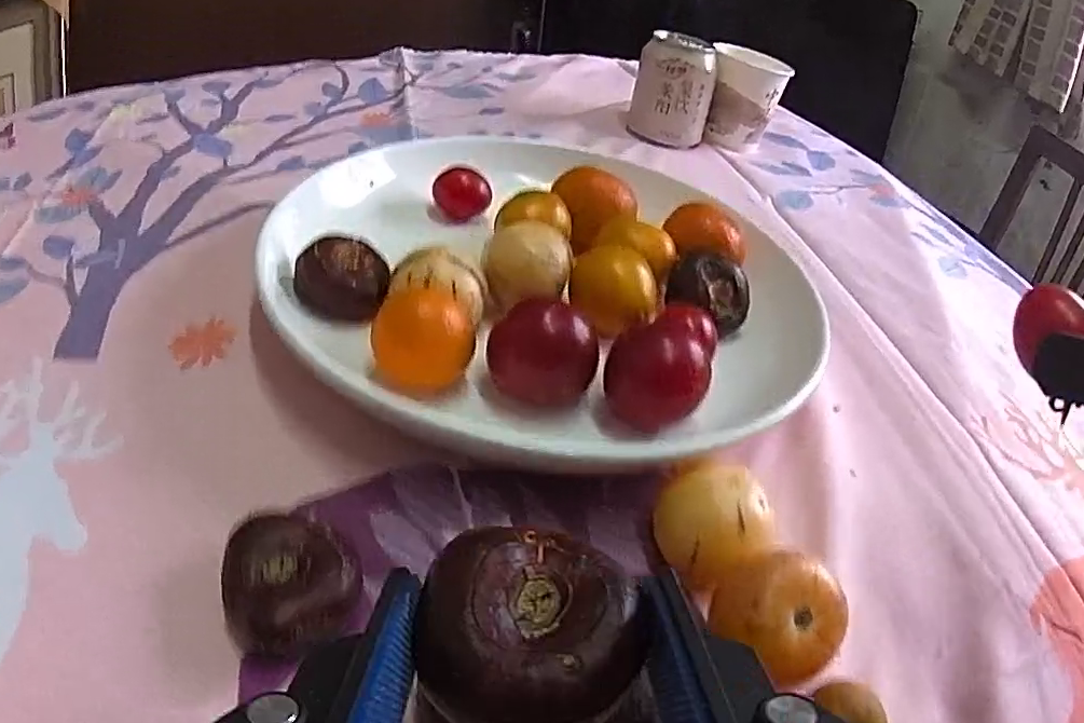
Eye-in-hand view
Q1. Which one is physically more compact, the drink can located at column 678, row 66 or the red cherry tomato located at column 540, row 353?
A1. the red cherry tomato

Q2. If the robot picked up the red cherry tomato located at column 540, row 353, would it need to carry it left or right to reach the white plate located at column 768, row 368?
A2. right

Q3. When the red cherry tomato located at column 540, row 353 is the comparison point, does the paper cup located at column 751, row 80 sit closer to the camera or farther from it?
A3. farther

Q4. Which horizontal direction does the paper cup located at column 751, row 80 take toward the red cherry tomato located at column 540, row 353 in this image, right or left?
A4. left

Q5. Imagine the robot picked up the paper cup located at column 751, row 80 and placed it at the white plate located at column 768, row 368. Would it have moved the object closer to the camera or farther from the camera?
A5. closer

Q6. Taking the white plate located at column 768, row 368 as the reference, is the drink can located at column 678, row 66 farther or closer from the camera's point of view?
A6. farther

